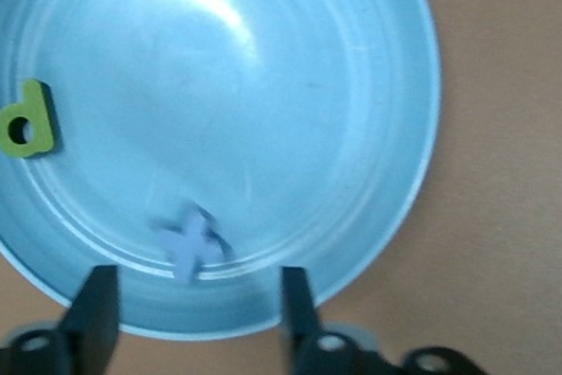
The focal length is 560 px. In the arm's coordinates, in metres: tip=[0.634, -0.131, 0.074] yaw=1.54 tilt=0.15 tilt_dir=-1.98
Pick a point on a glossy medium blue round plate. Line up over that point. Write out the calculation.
Glossy medium blue round plate: at (190, 59)
Where the gripper would land: (231, 248)
Error right in the image: about -0.016 m
Error up in the image: about 0.080 m
Image right, in the arm's axes = (cos(yaw), sin(yaw)) = (cos(1.54), sin(1.54)) = (0.031, 1.000)
Image up, in the arm's axes = (-sin(yaw), cos(yaw)) = (-1.000, 0.031)
Move = error right * image right + error up * image up = -0.016 * (0.031, 1.000) + 0.080 * (-1.000, 0.031) = (-0.080, -0.014) m
Goal = tip + move = (0.634, -0.131) + (-0.080, -0.014) = (0.554, -0.145) m
Length of the move = sqrt((-0.080)^2 + (-0.014)^2) = 0.081 m
Lined up already (within 0.02 m)? 0.081 >= 0.02, so no
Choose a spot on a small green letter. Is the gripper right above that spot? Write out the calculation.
Small green letter: at (23, 134)
Where the gripper would land: (231, 248)
Error right in the image: about -0.091 m
Error up in the image: about 0.048 m
Image right, in the arm's axes = (cos(yaw), sin(yaw)) = (cos(1.54), sin(1.54)) = (0.031, 1.000)
Image up, in the arm's axes = (-sin(yaw), cos(yaw)) = (-1.000, 0.031)
Move = error right * image right + error up * image up = -0.091 * (0.031, 1.000) + 0.048 * (-1.000, 0.031) = (-0.051, -0.090) m
Goal = tip + move = (0.634, -0.131) + (-0.051, -0.090) = (0.583, -0.221) m
Length of the move = sqrt((-0.051)^2 + (-0.090)^2) = 0.103 m
Lined up (within 0.02 m)? 0.103 >= 0.02, so no
